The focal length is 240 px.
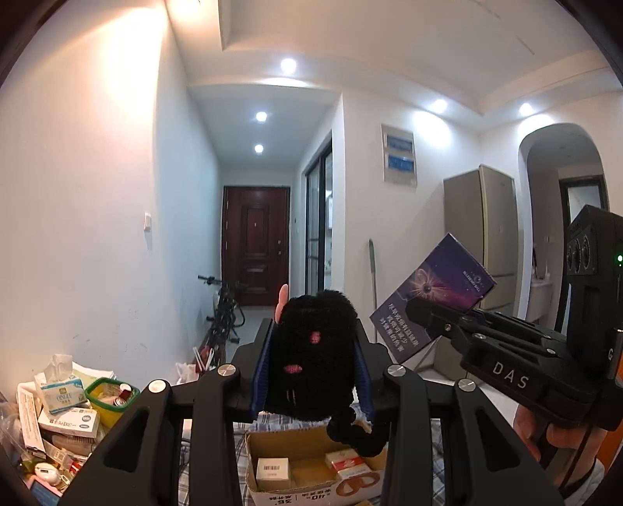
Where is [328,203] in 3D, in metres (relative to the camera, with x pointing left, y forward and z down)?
(-0.181, 2.554, -0.643)

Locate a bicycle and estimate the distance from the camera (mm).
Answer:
[224,315], 2327 mm

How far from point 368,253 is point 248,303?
10.040 feet

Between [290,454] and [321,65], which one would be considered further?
[321,65]

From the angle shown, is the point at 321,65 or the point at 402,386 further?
the point at 321,65

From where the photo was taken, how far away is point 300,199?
3.60 m

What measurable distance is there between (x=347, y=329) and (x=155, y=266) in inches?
61.18

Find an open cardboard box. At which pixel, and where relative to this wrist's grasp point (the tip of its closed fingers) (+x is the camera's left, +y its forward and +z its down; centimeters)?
[312, 467], offset (-0.1, 19.0, 34.2)

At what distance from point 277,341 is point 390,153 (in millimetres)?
1936

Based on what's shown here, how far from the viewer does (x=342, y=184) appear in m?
1.70

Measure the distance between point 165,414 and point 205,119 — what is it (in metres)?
2.75

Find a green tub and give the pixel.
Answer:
(111, 395)

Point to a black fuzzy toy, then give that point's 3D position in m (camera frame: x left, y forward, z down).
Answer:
(314, 350), at (-0.001, 0.094, 0.036)

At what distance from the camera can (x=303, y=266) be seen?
3456mm

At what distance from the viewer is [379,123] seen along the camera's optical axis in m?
1.66

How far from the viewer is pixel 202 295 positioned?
8.379 ft

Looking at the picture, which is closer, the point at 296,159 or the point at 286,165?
the point at 296,159

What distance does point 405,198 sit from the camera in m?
1.75

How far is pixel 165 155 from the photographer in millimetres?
1279

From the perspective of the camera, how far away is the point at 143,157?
0.98 m

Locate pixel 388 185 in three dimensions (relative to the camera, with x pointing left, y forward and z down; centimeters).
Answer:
(-59.4, 170.7, -59.4)
